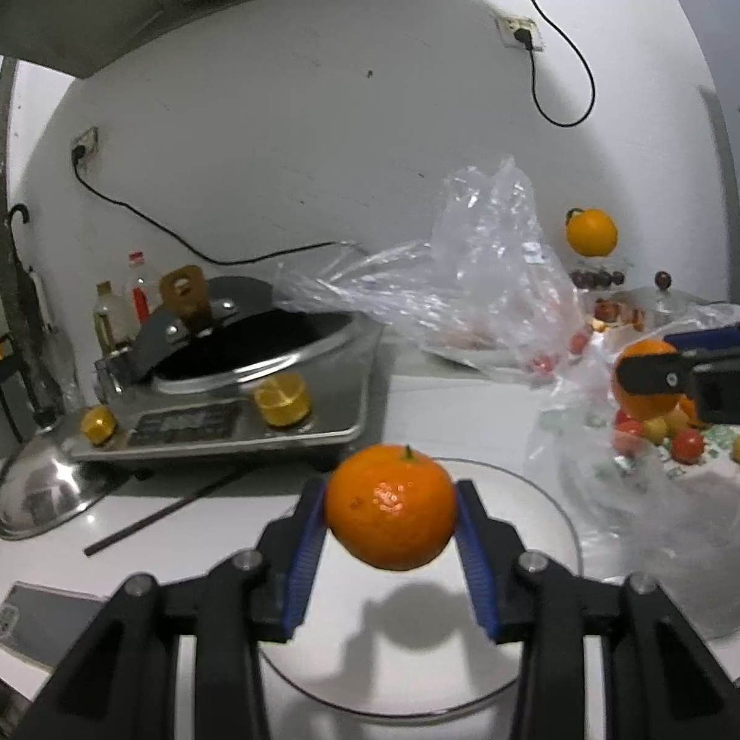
width of the orange near (390, 502) in scene (mm) ... 39
farther from viewpoint the printed plastic bag near (479, 294) vs the orange near (390, 502) ... printed plastic bag
sensor-to-red tomato near (687, 444) distance (mm) ... 216
